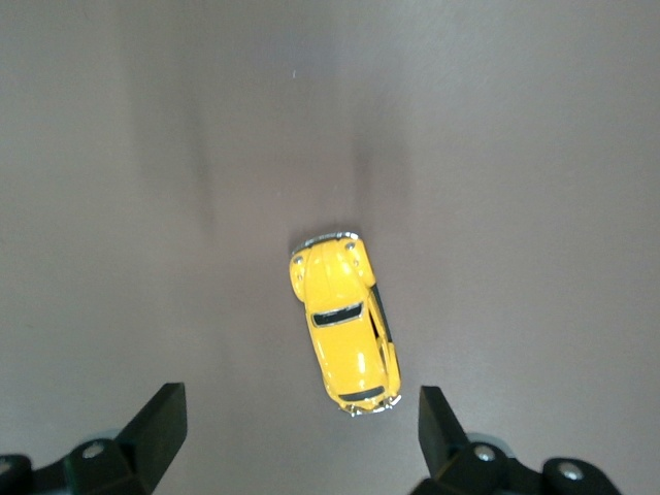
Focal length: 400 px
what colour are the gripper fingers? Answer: black
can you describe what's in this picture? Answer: a small yellow toy car sits on a smooth grey surface, with two black gripper fingers showing at the bottom corners.
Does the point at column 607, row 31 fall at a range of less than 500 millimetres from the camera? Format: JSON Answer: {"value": true}
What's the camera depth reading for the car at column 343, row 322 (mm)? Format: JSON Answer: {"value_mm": 213}
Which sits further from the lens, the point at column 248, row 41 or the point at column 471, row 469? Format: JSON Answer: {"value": "point at column 248, row 41"}
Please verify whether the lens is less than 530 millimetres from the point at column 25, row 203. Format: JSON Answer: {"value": true}
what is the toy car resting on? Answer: the toy car is on a plain grey surface.
